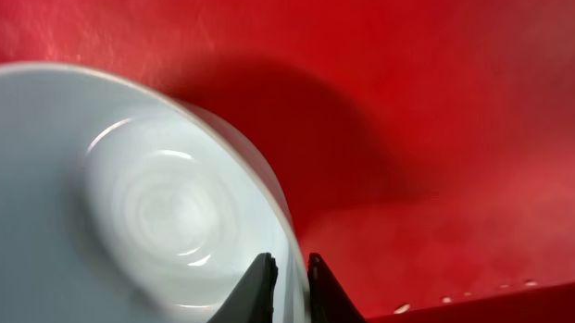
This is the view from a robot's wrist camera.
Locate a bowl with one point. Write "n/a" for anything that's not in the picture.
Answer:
column 133, row 208
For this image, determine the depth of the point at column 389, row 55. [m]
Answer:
Around 0.100 meters.
